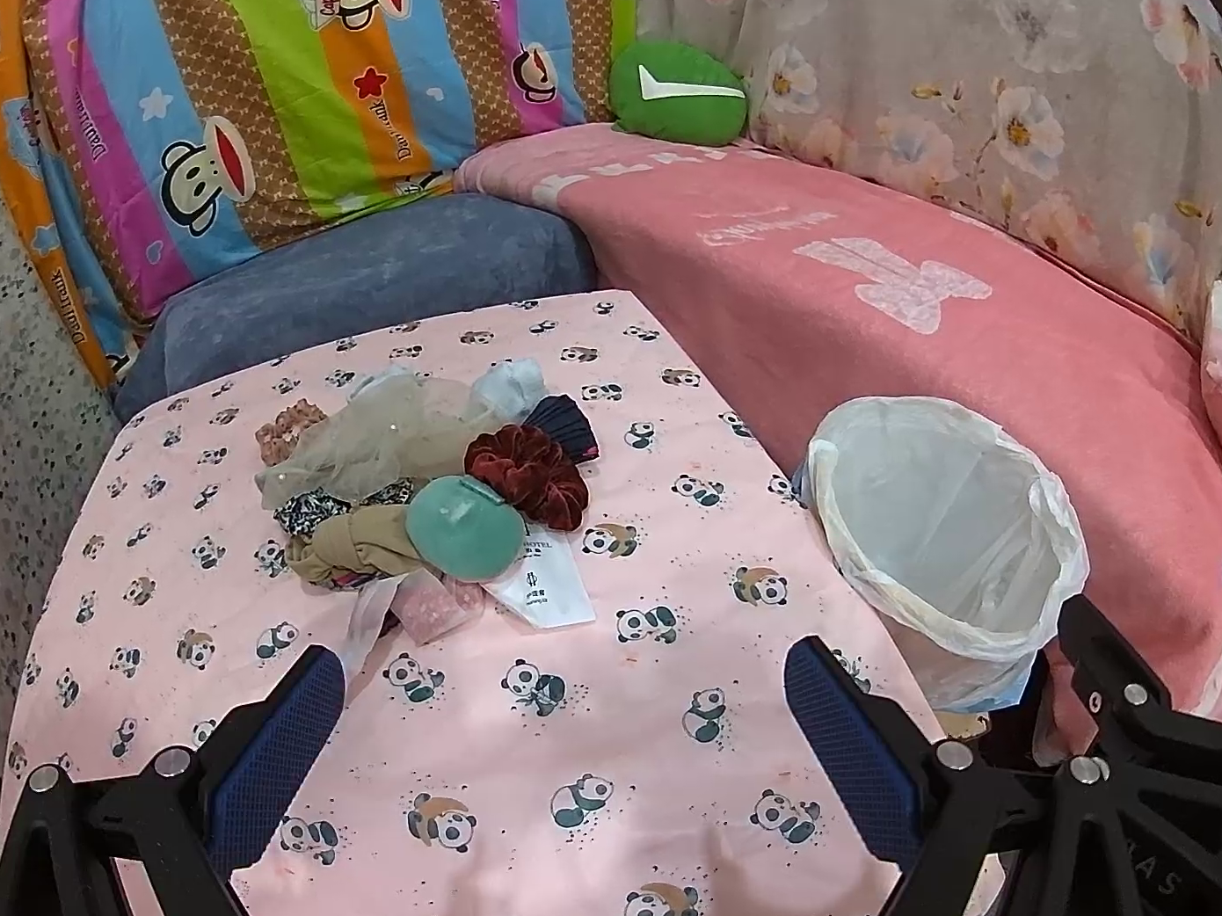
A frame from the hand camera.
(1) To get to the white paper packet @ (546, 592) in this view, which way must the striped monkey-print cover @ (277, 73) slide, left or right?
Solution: right
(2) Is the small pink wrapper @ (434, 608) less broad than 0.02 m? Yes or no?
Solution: no
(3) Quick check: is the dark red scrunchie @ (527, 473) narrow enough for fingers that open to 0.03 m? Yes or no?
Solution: no
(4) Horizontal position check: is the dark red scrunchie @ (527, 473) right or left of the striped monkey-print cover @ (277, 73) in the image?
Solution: right
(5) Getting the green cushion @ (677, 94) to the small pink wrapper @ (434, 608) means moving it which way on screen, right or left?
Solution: left
